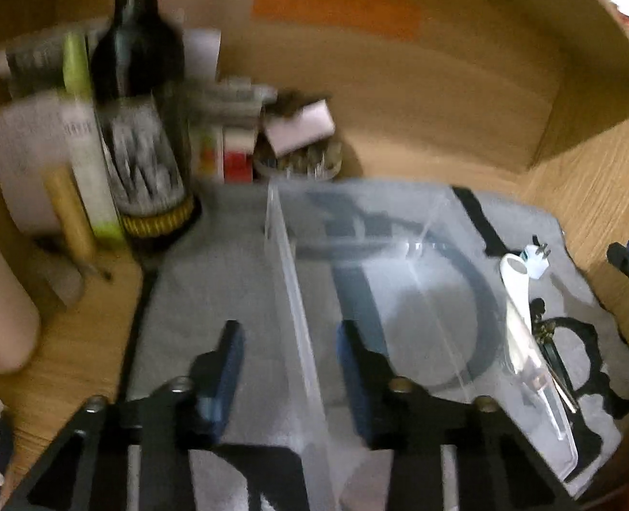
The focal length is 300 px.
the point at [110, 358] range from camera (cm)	18
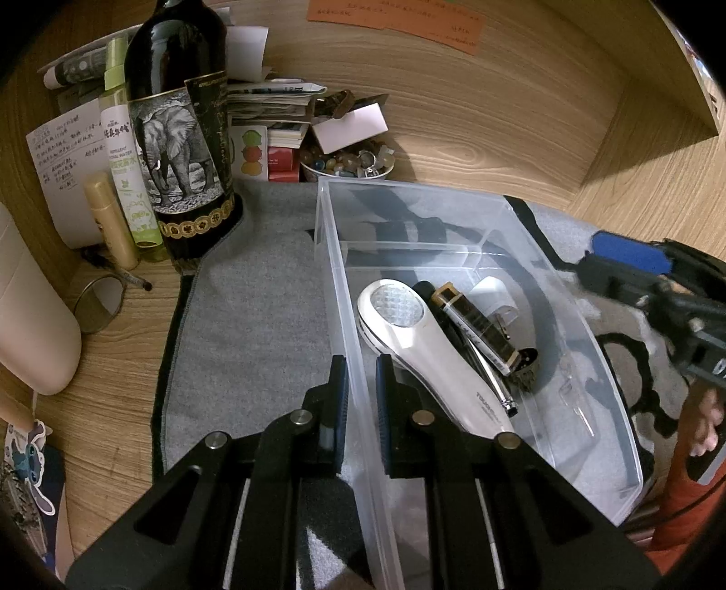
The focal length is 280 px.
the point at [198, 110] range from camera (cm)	11
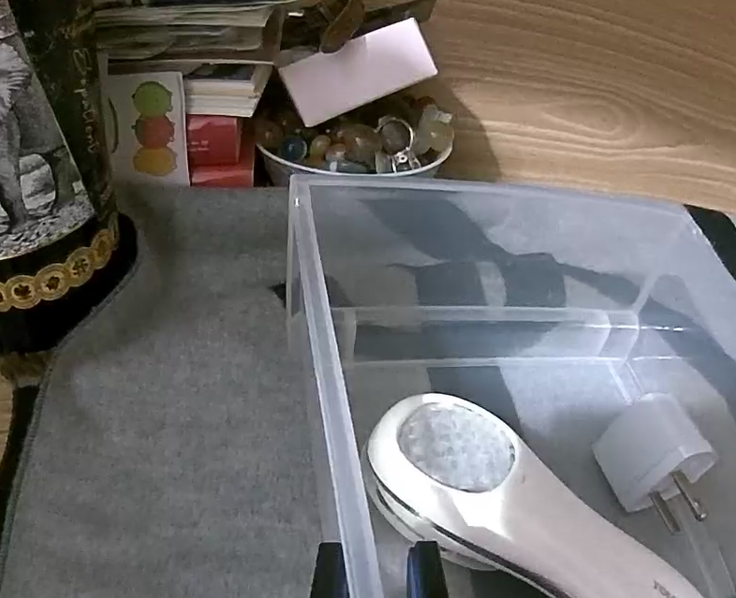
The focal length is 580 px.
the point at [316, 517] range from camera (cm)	18
